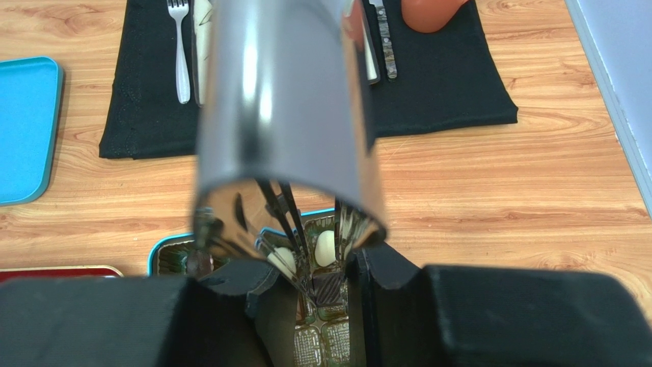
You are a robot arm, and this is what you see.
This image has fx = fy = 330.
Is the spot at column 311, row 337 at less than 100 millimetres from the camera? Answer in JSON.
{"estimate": false}
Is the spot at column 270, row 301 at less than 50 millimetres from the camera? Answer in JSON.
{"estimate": false}
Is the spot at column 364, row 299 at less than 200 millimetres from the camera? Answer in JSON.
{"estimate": true}
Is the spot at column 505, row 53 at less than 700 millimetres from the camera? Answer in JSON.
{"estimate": true}
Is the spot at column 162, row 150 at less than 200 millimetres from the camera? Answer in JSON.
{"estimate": false}
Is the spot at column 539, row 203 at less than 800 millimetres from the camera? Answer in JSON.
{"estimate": true}
